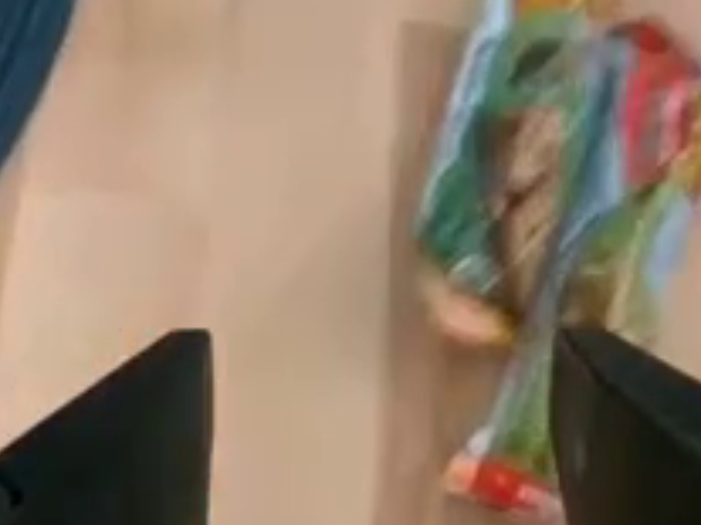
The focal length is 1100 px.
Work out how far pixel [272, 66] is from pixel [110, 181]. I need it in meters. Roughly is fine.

about 0.05 meters

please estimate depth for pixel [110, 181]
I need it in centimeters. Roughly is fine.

about 25 centimeters

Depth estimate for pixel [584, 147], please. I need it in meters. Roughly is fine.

about 0.26 meters

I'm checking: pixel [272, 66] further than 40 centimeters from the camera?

no

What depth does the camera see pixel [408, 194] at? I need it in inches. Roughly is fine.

about 11 inches

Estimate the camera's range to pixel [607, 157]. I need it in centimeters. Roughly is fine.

about 26 centimeters

